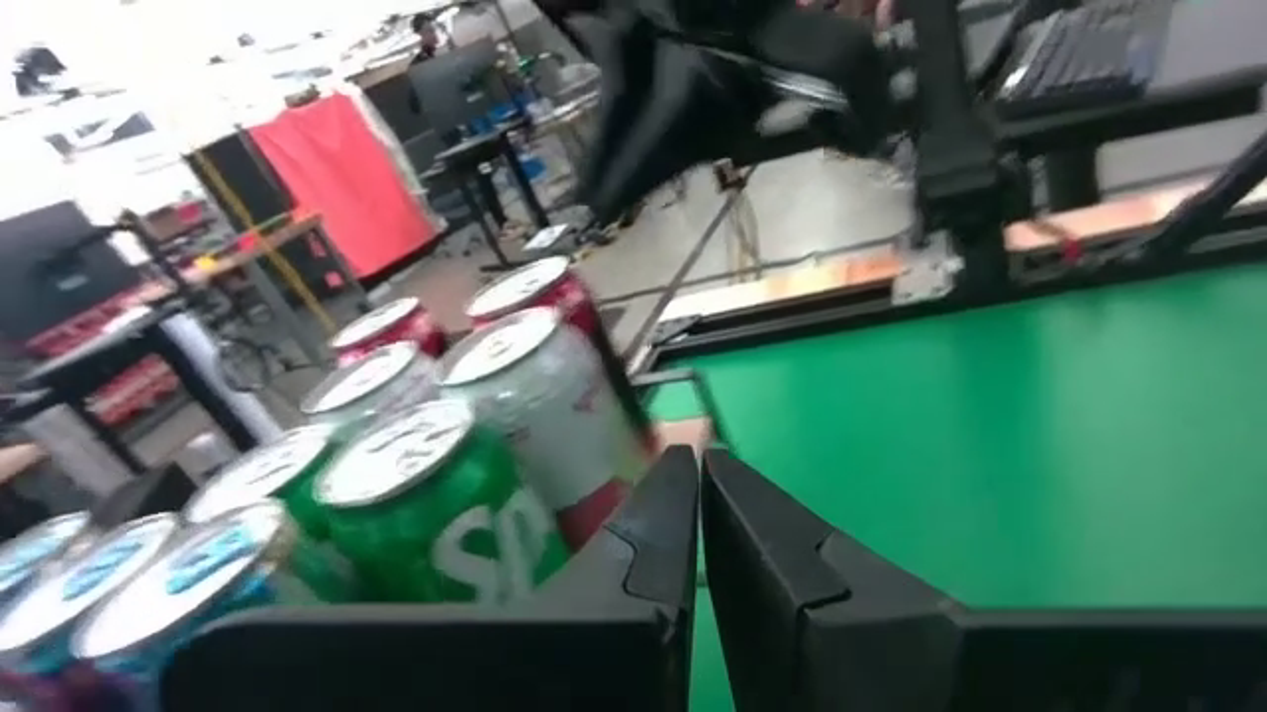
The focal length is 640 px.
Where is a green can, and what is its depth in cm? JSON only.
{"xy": [442, 527], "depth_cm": 19.6}
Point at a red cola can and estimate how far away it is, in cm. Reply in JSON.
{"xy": [398, 323], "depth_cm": 35.9}
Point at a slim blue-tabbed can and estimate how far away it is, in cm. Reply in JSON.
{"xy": [244, 562], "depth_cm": 16.4}
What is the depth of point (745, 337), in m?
0.739
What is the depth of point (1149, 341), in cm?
49.8
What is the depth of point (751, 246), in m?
1.349
